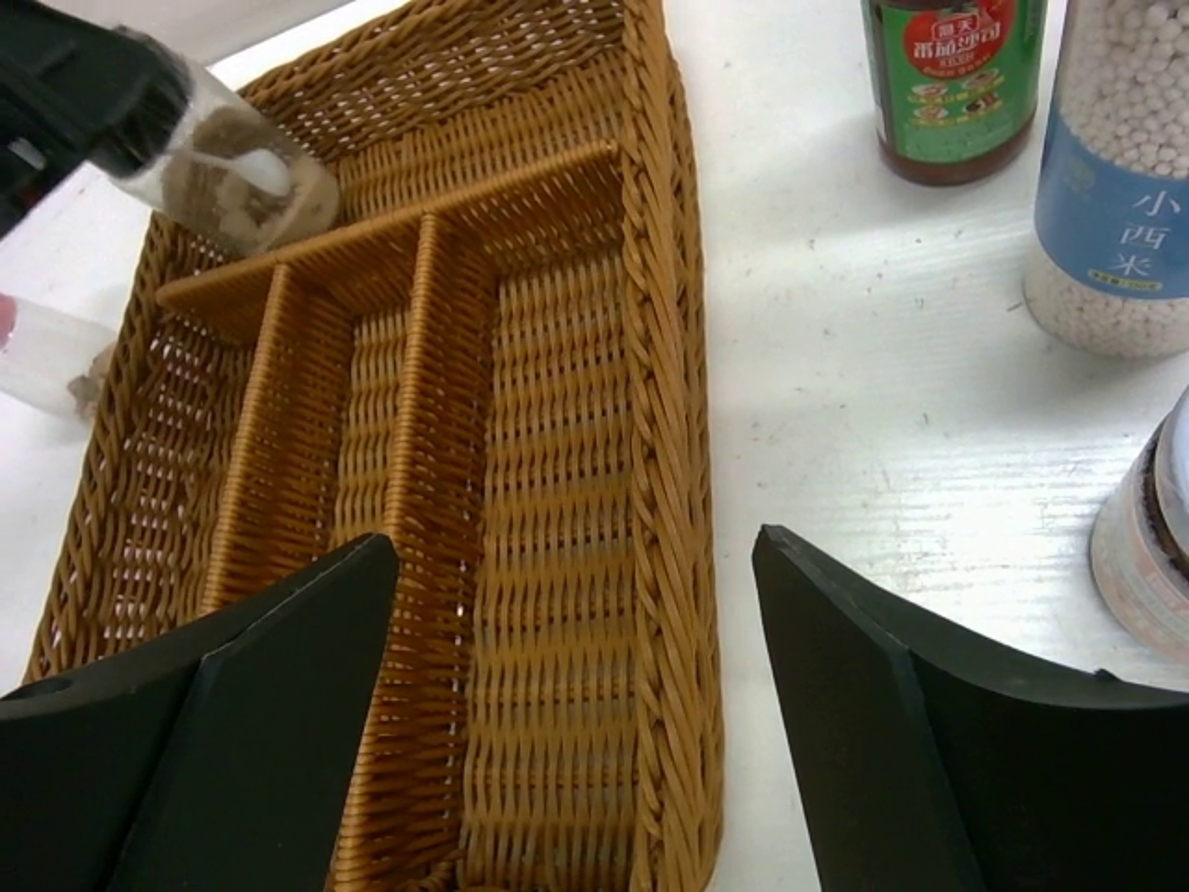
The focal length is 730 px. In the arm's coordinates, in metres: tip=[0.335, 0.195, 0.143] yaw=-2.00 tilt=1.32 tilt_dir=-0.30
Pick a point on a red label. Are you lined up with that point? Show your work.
Red label: at (955, 41)
Spot straight below the gripper: (680, 606)
Gap right in the image ≈ 0.101 m
Gap up in the image ≈ 0.152 m
Image right, in the arm's axes = (cos(yaw), sin(yaw)) = (cos(-2.00), sin(-2.00)) = (-0.416, -0.909)
Image up, in the arm's axes = (-sin(yaw), cos(yaw)) = (0.909, -0.416)
Move = gap right · image right + gap up · image up = 0.101 · (-0.416, -0.909) + 0.152 · (0.909, -0.416) = (0.096, -0.155) m
Target = tip + move = (0.335, 0.195) + (0.096, -0.155) = (0.431, 0.040) m
Distance to move = √(0.096² + (-0.155)²) = 0.182 m
Lined up (within 0.02 m)? 0.182 ≥ 0.02, so no
